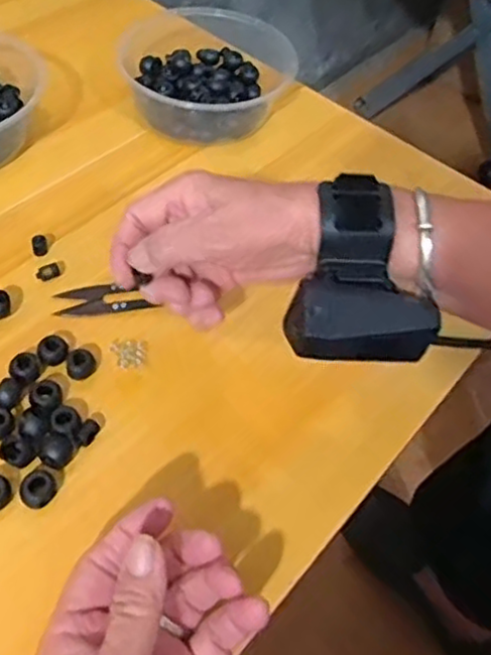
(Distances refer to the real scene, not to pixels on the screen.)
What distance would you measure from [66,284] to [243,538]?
0.182 m

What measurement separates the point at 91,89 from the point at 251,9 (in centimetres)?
56.0

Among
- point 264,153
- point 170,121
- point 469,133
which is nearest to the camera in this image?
point 170,121

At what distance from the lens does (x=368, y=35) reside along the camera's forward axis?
4.057ft

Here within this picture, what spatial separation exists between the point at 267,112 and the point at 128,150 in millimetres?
112

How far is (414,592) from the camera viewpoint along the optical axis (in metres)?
0.800

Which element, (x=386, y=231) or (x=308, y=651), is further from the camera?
(x=308, y=651)

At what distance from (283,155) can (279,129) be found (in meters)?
0.023

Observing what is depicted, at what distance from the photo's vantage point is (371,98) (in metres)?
1.249

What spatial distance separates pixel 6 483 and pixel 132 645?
115 mm

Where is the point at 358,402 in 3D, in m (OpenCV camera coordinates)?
(0.062, 0.039, 0.409)

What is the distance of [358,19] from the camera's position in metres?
1.202

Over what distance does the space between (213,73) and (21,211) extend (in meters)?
0.199

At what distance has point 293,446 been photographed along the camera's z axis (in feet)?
1.294

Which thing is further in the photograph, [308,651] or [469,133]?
[469,133]

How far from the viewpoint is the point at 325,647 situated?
0.780 m

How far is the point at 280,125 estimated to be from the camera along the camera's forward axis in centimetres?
56.8

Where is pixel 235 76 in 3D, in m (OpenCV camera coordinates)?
(-0.007, -0.206, 0.540)

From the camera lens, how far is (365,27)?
1.222 meters

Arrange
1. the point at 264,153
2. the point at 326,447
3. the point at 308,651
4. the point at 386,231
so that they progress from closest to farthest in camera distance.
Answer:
1. the point at 386,231
2. the point at 326,447
3. the point at 264,153
4. the point at 308,651

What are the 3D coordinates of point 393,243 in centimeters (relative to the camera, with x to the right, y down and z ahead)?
(7.1, -4.2, 33.6)

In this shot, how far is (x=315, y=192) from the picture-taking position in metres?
0.333
